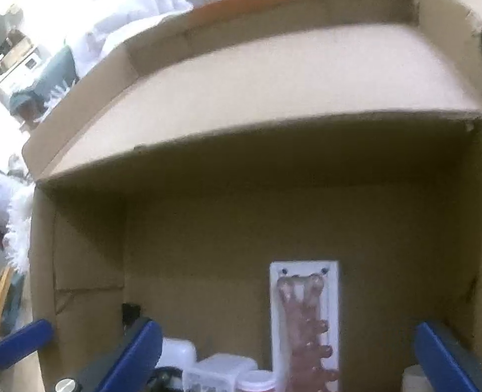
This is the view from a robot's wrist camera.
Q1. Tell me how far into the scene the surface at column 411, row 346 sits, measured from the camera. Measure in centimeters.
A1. 14.7 cm.

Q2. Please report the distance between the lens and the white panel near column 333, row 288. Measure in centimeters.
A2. 16.3 cm.

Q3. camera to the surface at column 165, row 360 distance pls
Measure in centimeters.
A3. 20.2 cm.

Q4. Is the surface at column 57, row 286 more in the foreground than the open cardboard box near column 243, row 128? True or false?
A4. False.

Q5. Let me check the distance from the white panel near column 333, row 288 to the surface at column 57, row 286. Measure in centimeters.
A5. 19.1 cm.

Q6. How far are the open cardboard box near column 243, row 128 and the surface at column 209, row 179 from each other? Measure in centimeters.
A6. 7.2 cm.

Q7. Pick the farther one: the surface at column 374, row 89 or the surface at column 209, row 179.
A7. The surface at column 209, row 179.

